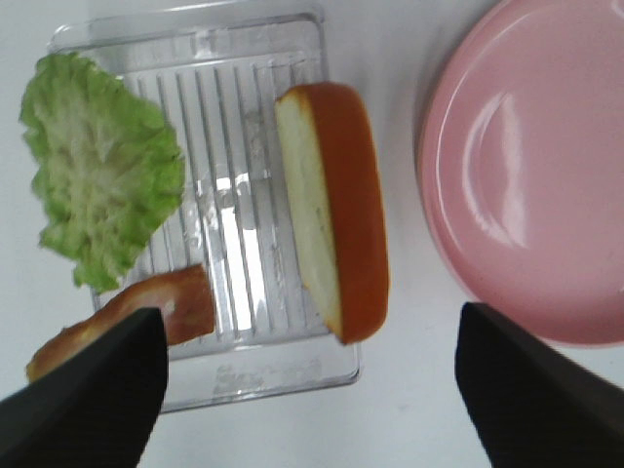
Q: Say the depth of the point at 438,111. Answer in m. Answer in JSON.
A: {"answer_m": 0.272}
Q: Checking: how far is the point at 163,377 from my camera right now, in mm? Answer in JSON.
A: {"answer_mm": 117}
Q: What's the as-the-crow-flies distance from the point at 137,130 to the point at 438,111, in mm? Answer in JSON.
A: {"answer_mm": 169}
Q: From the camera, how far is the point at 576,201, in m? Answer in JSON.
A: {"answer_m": 0.295}
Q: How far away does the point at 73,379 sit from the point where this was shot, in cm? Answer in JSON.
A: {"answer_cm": 8.4}
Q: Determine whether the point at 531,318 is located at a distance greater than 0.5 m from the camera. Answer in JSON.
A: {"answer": false}
